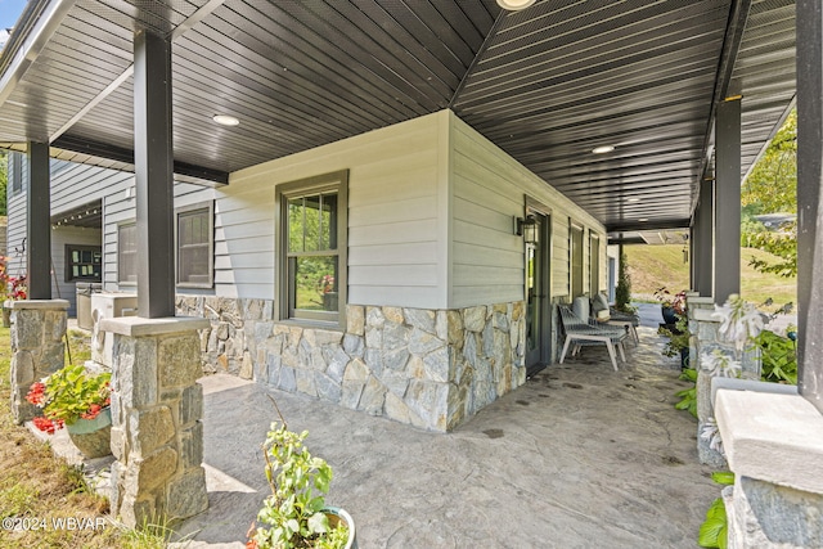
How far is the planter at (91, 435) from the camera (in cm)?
235.7
